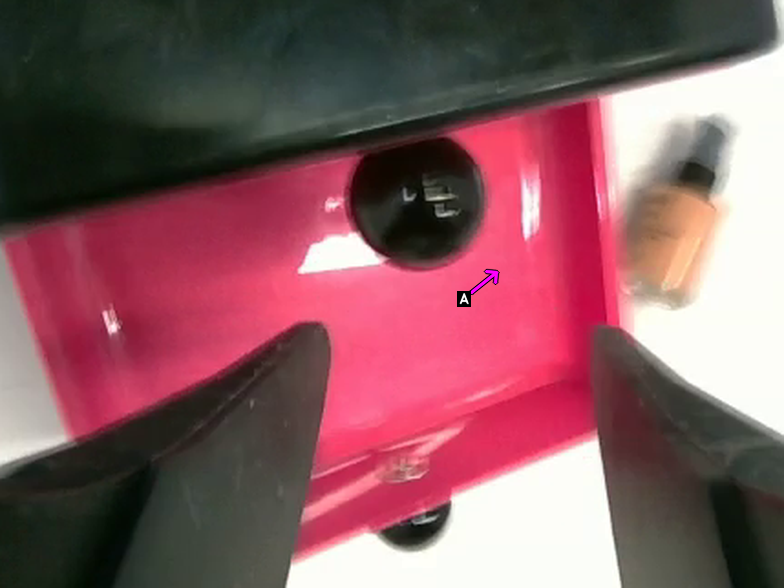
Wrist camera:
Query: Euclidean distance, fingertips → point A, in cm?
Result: 11.2 centimetres.
